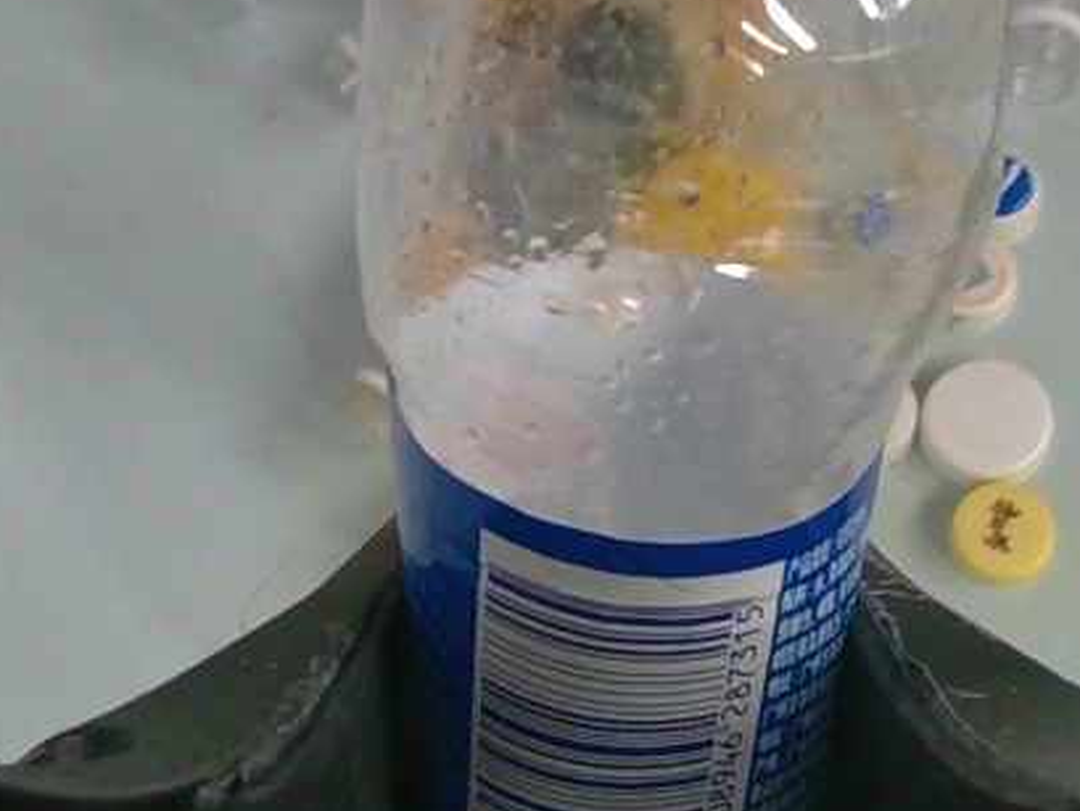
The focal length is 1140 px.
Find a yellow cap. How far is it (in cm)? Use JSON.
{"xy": [1004, 524], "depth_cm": 33.9}
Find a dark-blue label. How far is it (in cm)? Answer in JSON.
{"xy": [624, 659], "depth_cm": 8.2}
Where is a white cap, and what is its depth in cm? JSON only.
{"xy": [988, 418], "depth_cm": 35.0}
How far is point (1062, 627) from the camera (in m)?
0.332
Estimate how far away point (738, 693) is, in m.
0.088
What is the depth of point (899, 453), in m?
0.357
